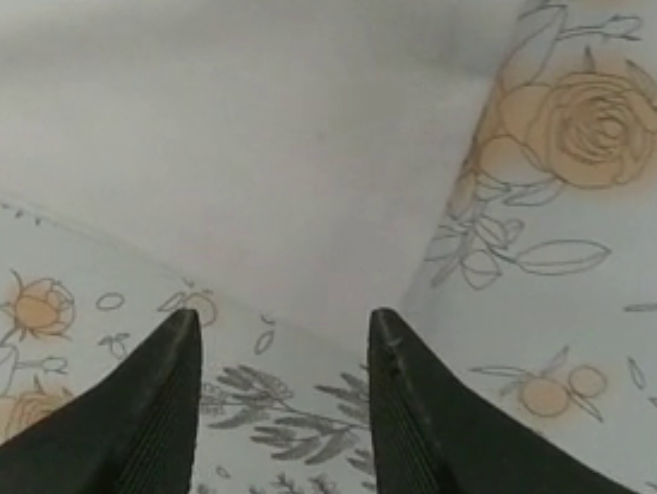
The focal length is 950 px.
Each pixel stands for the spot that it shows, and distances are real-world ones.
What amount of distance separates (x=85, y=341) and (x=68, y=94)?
69mm

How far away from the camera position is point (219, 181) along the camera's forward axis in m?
0.232

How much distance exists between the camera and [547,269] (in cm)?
22.1

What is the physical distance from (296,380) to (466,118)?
82 mm

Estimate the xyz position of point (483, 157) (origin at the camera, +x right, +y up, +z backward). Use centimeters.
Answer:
(3.5, 2.1, -21.5)

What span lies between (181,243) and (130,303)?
24mm

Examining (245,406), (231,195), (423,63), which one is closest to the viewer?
(423,63)

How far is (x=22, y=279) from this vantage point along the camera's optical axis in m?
0.256

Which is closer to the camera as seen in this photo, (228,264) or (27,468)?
(27,468)

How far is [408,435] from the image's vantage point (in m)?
0.095

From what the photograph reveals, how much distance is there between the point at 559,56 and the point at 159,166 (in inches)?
3.92

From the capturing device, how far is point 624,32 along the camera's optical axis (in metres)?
0.199

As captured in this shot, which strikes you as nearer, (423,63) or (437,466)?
(437,466)

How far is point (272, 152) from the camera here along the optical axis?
0.742 feet

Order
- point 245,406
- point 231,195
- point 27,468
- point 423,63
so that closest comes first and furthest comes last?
point 27,468
point 423,63
point 231,195
point 245,406

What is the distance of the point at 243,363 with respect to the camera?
9.79 inches

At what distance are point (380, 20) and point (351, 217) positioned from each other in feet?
0.155

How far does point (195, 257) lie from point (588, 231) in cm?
9.7

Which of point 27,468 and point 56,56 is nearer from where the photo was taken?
point 27,468

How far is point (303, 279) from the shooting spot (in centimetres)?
23.6

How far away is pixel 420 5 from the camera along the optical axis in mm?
207

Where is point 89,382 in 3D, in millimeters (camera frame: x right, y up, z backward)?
(-67, -38, -262)

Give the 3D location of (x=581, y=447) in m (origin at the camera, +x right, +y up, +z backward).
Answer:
(0.062, -0.049, -0.234)
